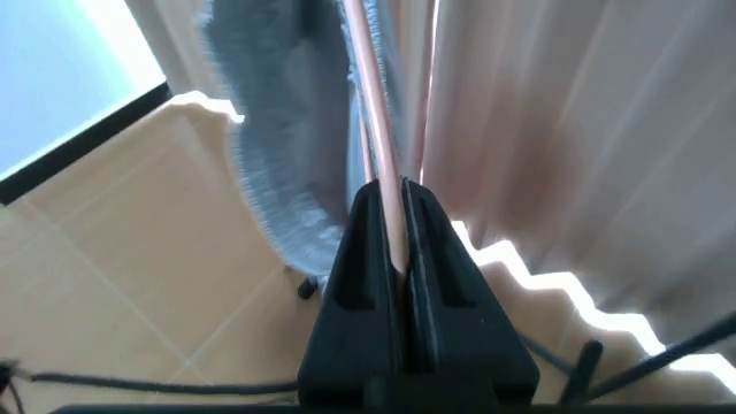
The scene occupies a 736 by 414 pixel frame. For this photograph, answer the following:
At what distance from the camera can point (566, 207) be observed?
0.869 m

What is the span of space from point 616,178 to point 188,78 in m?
1.414

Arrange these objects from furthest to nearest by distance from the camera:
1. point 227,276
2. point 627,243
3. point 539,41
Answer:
point 227,276
point 627,243
point 539,41

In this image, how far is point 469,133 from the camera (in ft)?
2.739

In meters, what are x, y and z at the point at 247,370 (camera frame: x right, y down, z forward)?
(-0.319, 0.453, 1.038)

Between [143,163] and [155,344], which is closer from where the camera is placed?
[155,344]

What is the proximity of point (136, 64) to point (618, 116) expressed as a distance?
5.873 feet

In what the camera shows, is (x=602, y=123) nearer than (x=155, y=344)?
Yes

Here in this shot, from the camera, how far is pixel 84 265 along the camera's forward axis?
1.259 m

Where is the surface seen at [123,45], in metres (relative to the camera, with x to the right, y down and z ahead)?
(-0.988, -0.672, 1.536)

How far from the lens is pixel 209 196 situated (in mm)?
1356

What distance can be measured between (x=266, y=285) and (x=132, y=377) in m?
0.436

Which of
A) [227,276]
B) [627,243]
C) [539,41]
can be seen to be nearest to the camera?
[539,41]

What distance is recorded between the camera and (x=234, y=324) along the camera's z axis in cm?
111.2

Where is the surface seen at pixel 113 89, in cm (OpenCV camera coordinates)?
(-108.2, -51.5, 161.3)

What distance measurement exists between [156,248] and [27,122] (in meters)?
0.773

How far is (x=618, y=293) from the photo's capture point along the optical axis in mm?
1003

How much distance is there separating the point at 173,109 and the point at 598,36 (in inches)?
62.20

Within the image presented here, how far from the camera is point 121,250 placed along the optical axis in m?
1.277

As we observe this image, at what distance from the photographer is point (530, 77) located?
0.658 metres

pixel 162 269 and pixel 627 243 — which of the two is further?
pixel 162 269

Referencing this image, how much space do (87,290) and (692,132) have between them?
5.261 ft

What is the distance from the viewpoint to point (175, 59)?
1.332 meters
